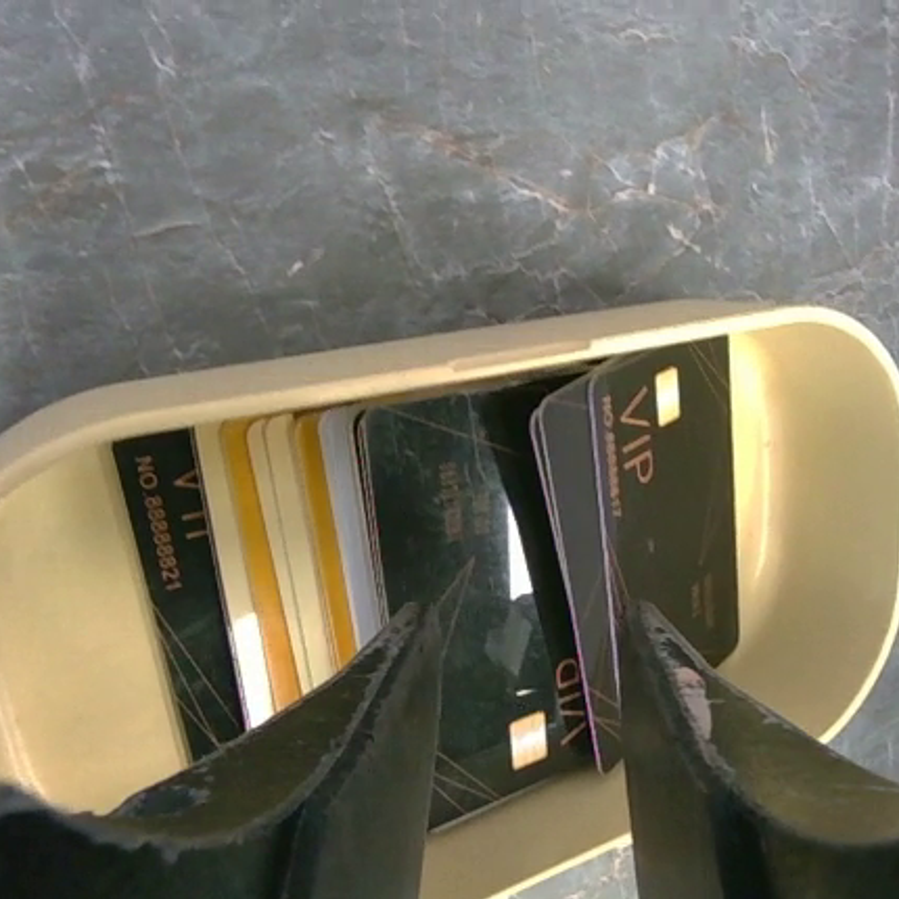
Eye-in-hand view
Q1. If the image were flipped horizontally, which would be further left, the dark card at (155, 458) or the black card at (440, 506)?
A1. the black card

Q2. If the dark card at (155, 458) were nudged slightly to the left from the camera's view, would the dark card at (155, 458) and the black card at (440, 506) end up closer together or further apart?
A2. further apart

